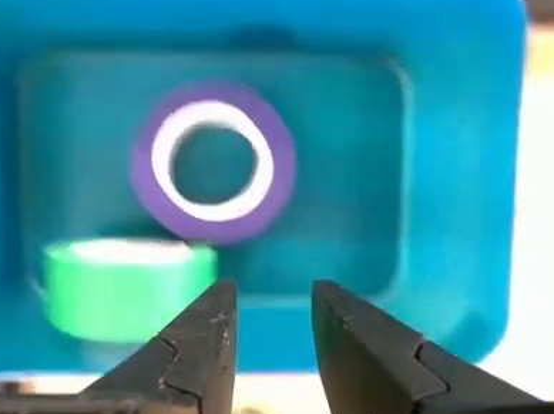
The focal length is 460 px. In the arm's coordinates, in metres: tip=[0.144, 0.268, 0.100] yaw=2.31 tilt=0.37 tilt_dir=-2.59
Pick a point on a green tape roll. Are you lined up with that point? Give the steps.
Green tape roll: at (127, 288)
Going straight down, the gripper lands at: (240, 274)
Error right in the picture ≈ -0.041 m
Error up in the picture ≈ 0.000 m
Picture right, in the arm's axes = (cos(yaw), sin(yaw)) = (cos(2.31), sin(2.31)) = (-0.674, 0.739)
Picture up, in the arm's axes = (-sin(yaw), cos(yaw)) = (-0.739, -0.674)
Move = error right * picture right + error up * picture up = -0.041 * (-0.674, 0.739) + 0.000 * (-0.739, -0.674) = (0.028, -0.030) m
Goal = tip + move = (0.144, 0.268) + (0.028, -0.030) = (0.172, 0.238) m
Distance to move = sqrt(0.028^2 + (-0.030)^2) = 0.041 m
Lined up (within 0.02 m)? 0.041 >= 0.02, so no
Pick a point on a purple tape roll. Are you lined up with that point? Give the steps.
Purple tape roll: at (211, 162)
Going straight down, the gripper lands at: (240, 274)
Error right in the picture ≈ -0.014 m
Error up in the picture ≈ 0.049 m
Picture right, in the arm's axes = (cos(yaw), sin(yaw)) = (cos(2.31), sin(2.31)) = (-0.674, 0.739)
Picture up, in the arm's axes = (-sin(yaw), cos(yaw)) = (-0.739, -0.674)
Move = error right * picture right + error up * picture up = -0.014 * (-0.674, 0.739) + 0.049 * (-0.739, -0.674) = (-0.027, -0.043) m
Goal = tip + move = (0.144, 0.268) + (-0.027, -0.043) = (0.117, 0.225) m
Distance to move = sqrt((-0.027)^2 + (-0.043)^2) = 0.051 m
Lined up (within 0.02 m)? 0.051 >= 0.02, so no
